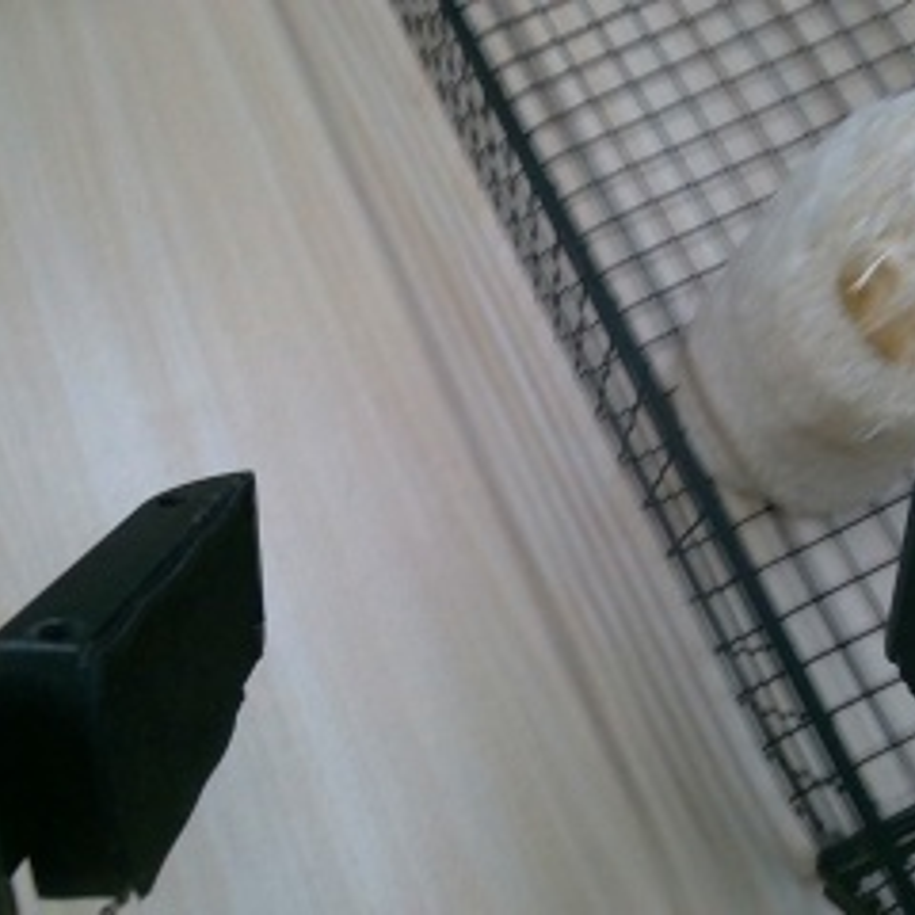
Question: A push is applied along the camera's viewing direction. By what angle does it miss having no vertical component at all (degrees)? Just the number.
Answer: 75

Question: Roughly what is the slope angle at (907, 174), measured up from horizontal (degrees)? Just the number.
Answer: 21

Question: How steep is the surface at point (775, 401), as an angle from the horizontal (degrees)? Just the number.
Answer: 89

